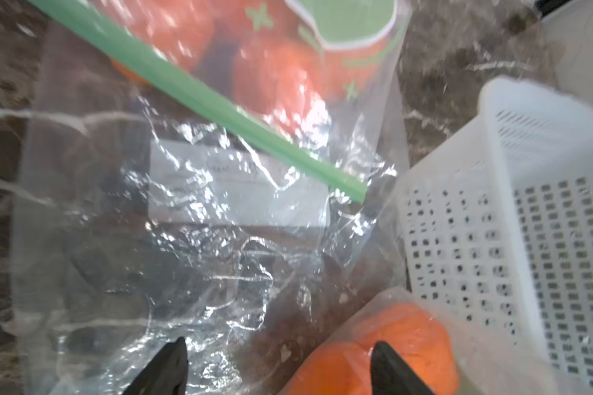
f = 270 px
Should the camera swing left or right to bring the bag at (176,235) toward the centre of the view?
left
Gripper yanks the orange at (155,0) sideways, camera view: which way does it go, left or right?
right
